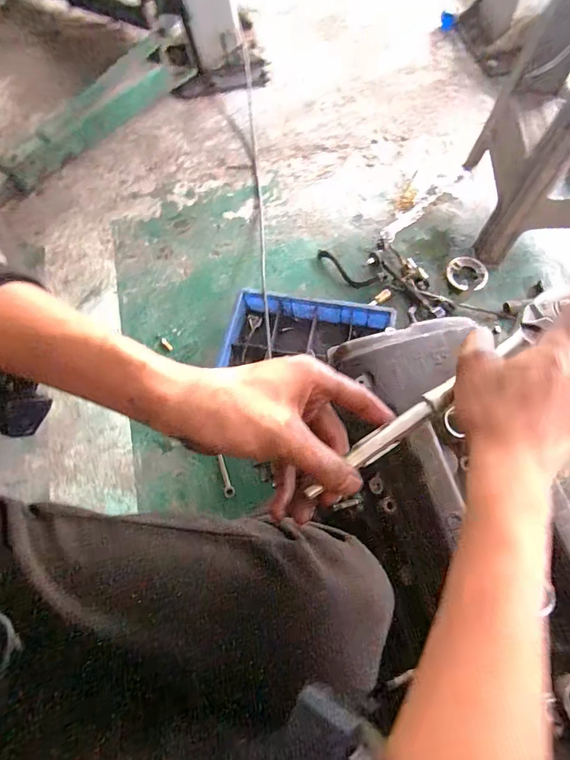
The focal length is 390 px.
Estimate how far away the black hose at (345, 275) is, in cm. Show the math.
Edges: (317, 252), (381, 281)
Actual span ≈ 22.2 cm
Apparent span = √((381 − 317)² + (281 − 252)²) = 70 px
Distance = focal length × actual span ÷ apparent span = 390 × 22.2 ÷ 70 = 123.7 cm
